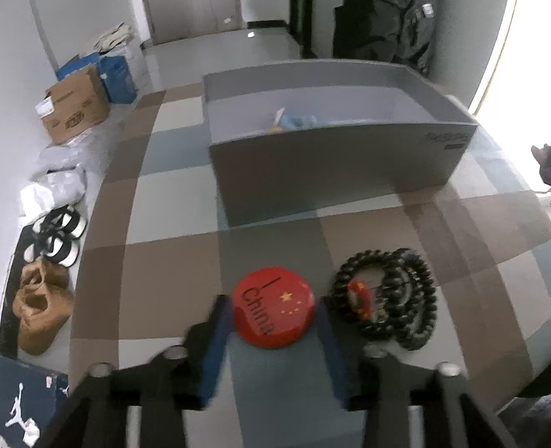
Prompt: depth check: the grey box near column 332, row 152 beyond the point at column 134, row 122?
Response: No

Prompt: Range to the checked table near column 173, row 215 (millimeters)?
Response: 164 mm

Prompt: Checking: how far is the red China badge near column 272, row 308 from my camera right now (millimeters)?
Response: 120 mm

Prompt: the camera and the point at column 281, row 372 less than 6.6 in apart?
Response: Yes

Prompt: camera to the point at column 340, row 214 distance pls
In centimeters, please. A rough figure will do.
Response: 16 cm

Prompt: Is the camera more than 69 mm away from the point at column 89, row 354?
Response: Yes

